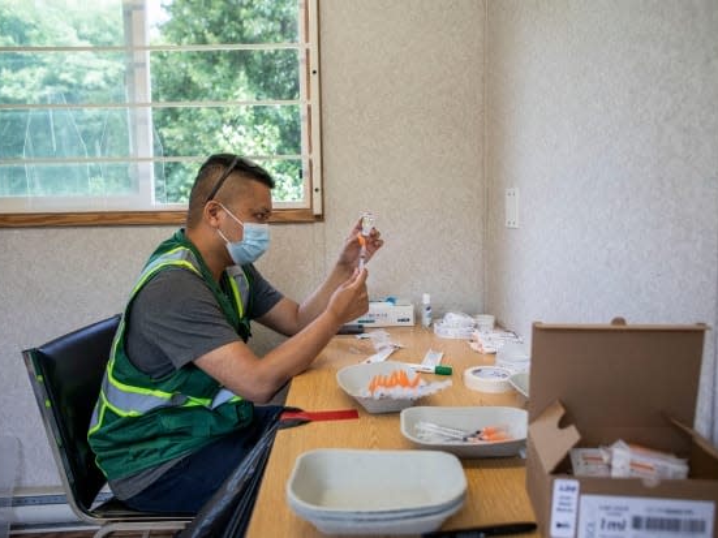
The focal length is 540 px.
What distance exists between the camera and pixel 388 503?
0.77 m

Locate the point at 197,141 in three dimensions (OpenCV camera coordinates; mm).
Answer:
(-632, -500, 2122)

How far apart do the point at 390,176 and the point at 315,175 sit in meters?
0.29

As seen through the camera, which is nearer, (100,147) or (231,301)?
(231,301)

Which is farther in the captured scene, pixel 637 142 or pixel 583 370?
pixel 637 142

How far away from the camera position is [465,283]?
2178mm

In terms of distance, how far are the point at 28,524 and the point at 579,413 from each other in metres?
2.31

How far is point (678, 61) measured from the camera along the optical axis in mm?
901

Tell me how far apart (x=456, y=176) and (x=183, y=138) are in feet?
3.56

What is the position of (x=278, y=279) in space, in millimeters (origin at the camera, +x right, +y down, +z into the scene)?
(-320, 41, 2143)

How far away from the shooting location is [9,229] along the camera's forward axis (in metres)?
2.09

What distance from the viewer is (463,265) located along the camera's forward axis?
2.17 meters

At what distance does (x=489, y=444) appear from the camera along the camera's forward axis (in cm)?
90

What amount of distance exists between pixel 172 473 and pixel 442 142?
4.95ft

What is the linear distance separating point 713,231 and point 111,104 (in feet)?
6.65

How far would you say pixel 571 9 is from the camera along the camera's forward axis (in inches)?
52.2

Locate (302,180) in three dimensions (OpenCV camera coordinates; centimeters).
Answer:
(-22, -35, 214)

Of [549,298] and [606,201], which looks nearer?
[606,201]

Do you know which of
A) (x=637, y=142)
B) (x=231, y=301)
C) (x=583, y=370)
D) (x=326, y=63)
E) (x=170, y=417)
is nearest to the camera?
(x=583, y=370)

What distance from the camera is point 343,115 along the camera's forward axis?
2.11 meters

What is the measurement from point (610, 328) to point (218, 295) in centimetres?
102

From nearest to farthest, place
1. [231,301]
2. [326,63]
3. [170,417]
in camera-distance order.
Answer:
1. [170,417]
2. [231,301]
3. [326,63]

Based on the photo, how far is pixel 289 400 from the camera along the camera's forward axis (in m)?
1.26
